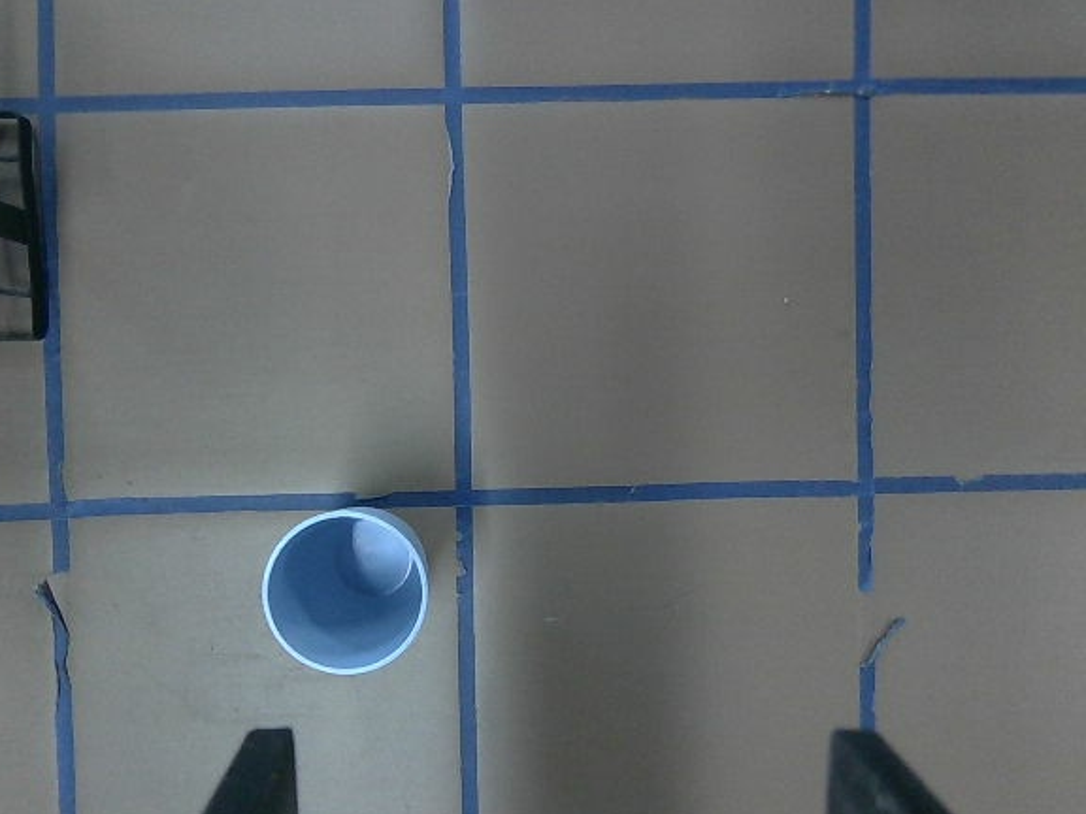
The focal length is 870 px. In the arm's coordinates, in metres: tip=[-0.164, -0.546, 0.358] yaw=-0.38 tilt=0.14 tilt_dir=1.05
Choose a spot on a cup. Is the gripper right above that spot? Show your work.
Cup: at (345, 592)
Where the gripper would land: (502, 549)
Offset right in the picture ≈ -0.093 m
Offset up in the picture ≈ -0.022 m
Picture right, in the arm's axes = (cos(yaw), sin(yaw)) = (cos(-0.38), sin(-0.38)) = (0.929, -0.371)
Picture up, in the arm's axes = (-sin(yaw), cos(yaw)) = (0.371, 0.929)
Move = offset right × picture right + offset up × picture up = -0.093 × (0.929, -0.371) + (-0.022) × (0.371, 0.929) = (-0.095, 0.014) m
New position = tip + move = (-0.164, -0.546) + (-0.095, 0.014) = (-0.259, -0.532) m
Distance to move = √((-0.095)² + 0.014²) = 0.096 m
Lined up (within 0.02 m)? 0.096 ≥ 0.02, so no
